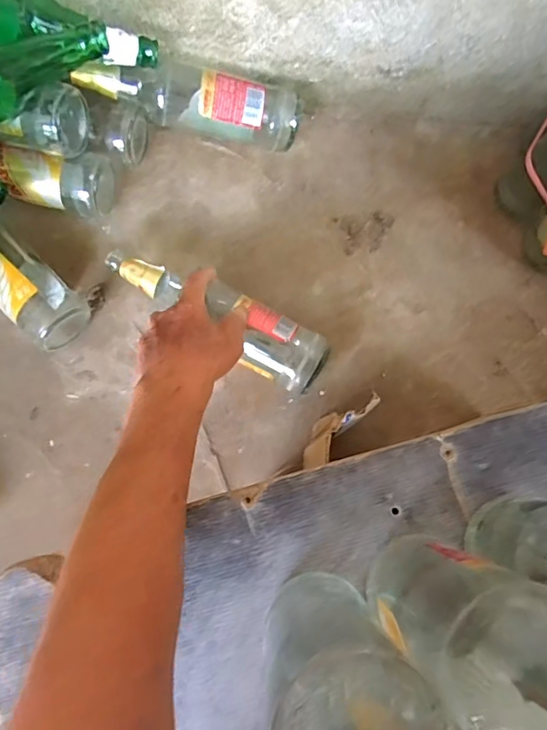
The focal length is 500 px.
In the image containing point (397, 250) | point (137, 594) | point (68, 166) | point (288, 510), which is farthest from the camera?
point (397, 250)

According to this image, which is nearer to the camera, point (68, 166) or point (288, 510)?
point (288, 510)

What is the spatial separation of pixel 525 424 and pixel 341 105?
46.6cm

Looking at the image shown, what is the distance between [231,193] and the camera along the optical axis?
24.37 inches

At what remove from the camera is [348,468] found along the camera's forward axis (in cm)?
34.7

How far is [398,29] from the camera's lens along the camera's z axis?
51.0 centimetres

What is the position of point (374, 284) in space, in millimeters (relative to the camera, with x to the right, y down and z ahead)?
(122, -97, 603)

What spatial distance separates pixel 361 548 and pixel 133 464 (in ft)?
0.533

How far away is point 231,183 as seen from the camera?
24.42 inches

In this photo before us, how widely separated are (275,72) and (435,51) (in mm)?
177

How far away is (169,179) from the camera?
0.620m

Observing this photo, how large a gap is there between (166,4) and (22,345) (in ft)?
1.281

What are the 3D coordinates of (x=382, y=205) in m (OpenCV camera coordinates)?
(0.138, -0.201, 0.627)

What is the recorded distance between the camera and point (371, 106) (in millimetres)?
620

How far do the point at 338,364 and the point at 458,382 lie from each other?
0.144 metres

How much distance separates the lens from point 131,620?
21.5 centimetres

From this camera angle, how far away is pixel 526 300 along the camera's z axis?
622mm

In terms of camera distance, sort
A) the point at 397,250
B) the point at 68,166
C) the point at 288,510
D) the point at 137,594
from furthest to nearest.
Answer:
the point at 397,250, the point at 68,166, the point at 288,510, the point at 137,594

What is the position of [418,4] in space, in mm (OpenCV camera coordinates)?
(141, -350, 483)

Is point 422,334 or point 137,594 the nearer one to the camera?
point 137,594

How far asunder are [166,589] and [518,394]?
497mm

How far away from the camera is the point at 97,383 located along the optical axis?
22.52 inches

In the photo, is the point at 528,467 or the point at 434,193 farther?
the point at 434,193
